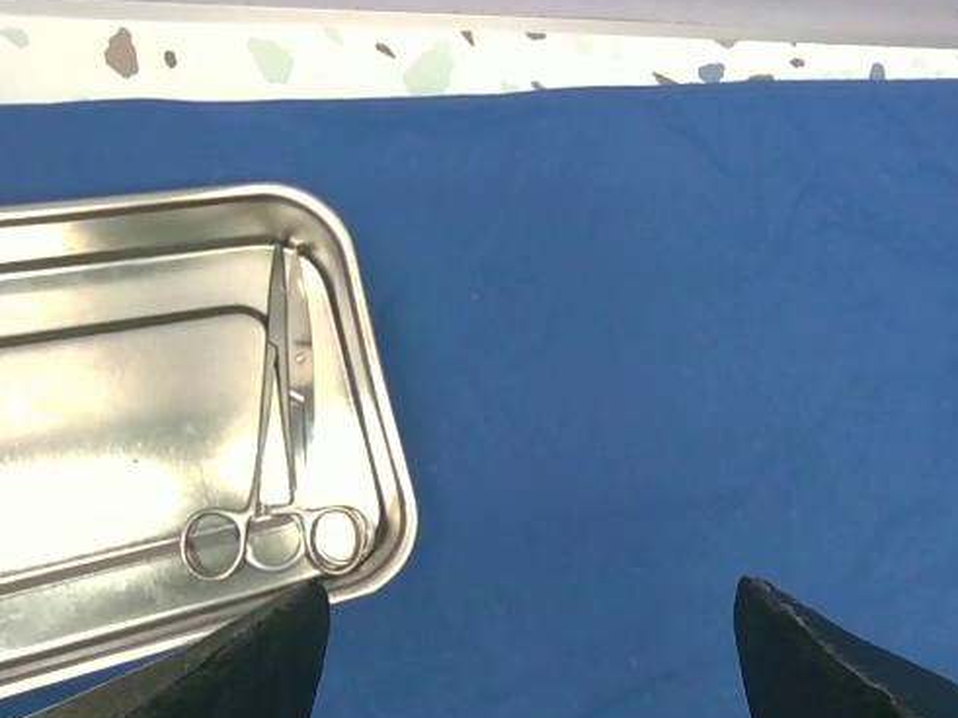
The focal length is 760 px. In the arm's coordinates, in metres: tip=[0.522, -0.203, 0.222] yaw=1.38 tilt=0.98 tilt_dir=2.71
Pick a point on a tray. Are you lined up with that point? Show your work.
Tray: pixel (104, 322)
Spot straight below the gripper: (409, 565)
Gap right in the picture ≈ -0.116 m
Gap up in the picture ≈ 0.095 m
Picture right, in the arm's axes = (cos(yaw), sin(yaw)) = (cos(1.38), sin(1.38)) = (0.190, 0.982)
Picture up, in the arm's axes = (-sin(yaw), cos(yaw)) = (-0.982, 0.190)
Move = gap right × picture right + gap up × picture up = -0.116 × (0.190, 0.982) + 0.095 × (-0.982, 0.190) = (-0.115, -0.096) m
Goal = tip + move = (0.522, -0.203) + (-0.115, -0.096) = (0.407, -0.299) m
Length of the move = √((-0.115)² + (-0.096)²) = 0.150 m
Lined up (within 0.02 m)? 0.150 ≥ 0.02, so no
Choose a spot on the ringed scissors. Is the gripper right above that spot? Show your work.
Ringed scissors: pixel (291, 352)
Spot straight below the gripper: (409, 565)
Gap right in the picture ≈ -0.046 m
Gap up in the picture ≈ 0.089 m
Picture right, in the arm's axes = (cos(yaw), sin(yaw)) = (cos(1.38), sin(1.38)) = (0.190, 0.982)
Picture up, in the arm's axes = (-sin(yaw), cos(yaw)) = (-0.982, 0.190)
Move = gap right × picture right + gap up × picture up = -0.046 × (0.190, 0.982) + 0.089 × (-0.982, 0.190) = (-0.096, -0.028) m
Goal = tip + move = (0.522, -0.203) + (-0.096, -0.028) = (0.426, -0.231) m
Length of the move = √((-0.096)² + (-0.028)²) = 0.100 m
Lined up (within 0.02 m)? 0.100 ≥ 0.02, so no
